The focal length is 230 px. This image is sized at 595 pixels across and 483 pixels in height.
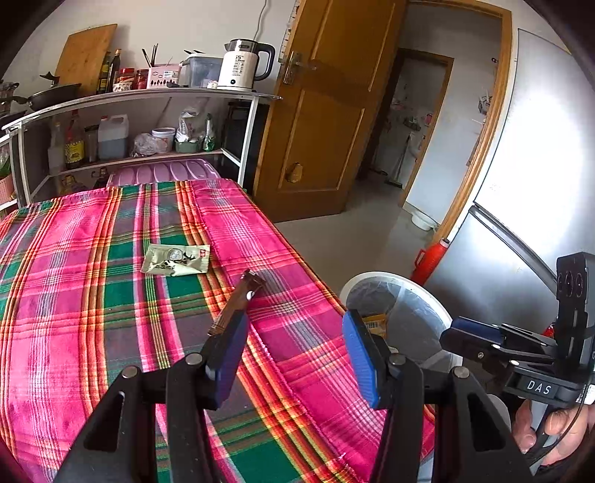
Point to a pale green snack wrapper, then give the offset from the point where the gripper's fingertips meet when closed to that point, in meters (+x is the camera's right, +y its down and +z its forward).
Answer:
(176, 259), offset (-0.139, -0.030, 0.116)

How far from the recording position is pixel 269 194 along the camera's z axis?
1.224 meters

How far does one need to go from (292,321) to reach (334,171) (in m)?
1.359

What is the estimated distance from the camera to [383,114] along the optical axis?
2409mm

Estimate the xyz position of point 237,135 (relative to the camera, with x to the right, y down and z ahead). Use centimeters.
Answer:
(-29.1, -62.0, 103.8)

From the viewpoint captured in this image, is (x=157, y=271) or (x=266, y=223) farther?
(x=266, y=223)

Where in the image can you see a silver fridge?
[539, 186]

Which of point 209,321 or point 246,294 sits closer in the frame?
point 209,321

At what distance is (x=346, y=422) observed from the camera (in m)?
0.146

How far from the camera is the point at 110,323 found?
0.156 meters

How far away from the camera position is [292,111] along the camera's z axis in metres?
0.959

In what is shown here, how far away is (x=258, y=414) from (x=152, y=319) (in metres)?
0.128

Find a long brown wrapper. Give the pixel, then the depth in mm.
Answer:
[238, 301], 210 mm

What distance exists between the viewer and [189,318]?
0.193 metres

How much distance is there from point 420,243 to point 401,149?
2.191 meters

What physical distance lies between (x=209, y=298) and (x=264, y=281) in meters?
0.066

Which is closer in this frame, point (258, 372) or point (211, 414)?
point (211, 414)

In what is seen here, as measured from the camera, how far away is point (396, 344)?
16.44 inches

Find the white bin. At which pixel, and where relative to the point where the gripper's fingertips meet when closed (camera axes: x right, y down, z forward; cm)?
(405,315), offset (22.2, 8.6, 27.8)

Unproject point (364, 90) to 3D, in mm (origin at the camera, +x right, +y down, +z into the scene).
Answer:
(428, -1011, 1082)

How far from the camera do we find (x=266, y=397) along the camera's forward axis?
152mm
